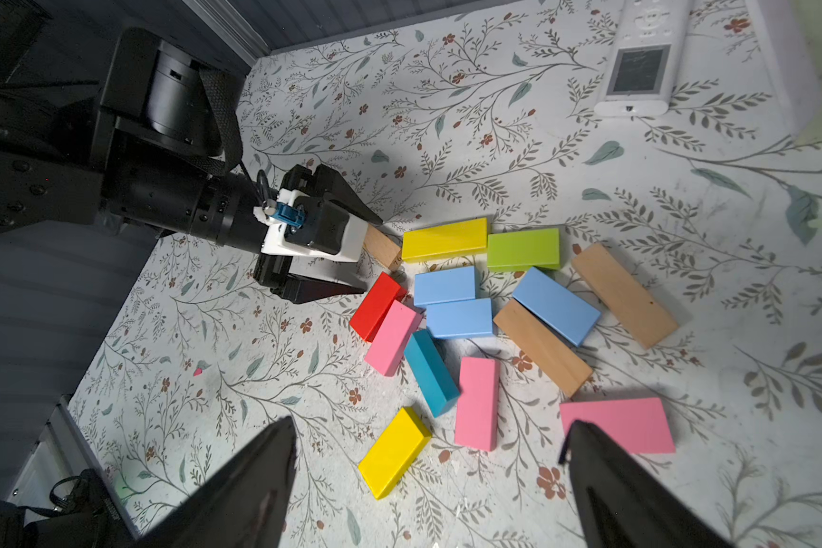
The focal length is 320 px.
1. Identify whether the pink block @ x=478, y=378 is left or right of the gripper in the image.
right
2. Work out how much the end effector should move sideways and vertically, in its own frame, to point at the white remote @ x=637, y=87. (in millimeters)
171 right, 87 up
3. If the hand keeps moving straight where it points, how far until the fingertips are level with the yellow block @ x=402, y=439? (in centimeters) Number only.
10.7
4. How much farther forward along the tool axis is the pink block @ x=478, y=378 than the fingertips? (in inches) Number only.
4.8
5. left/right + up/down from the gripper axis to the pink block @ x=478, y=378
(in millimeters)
33 right, 102 down
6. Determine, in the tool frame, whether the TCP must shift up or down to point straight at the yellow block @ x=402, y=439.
down
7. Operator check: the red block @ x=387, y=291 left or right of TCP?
left
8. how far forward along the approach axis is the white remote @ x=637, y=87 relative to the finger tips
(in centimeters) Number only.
24.4
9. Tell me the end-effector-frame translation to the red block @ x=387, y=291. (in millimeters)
50 left, 82 down, 208 forward
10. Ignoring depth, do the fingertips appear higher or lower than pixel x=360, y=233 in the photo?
lower
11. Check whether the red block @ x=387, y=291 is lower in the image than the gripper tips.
no
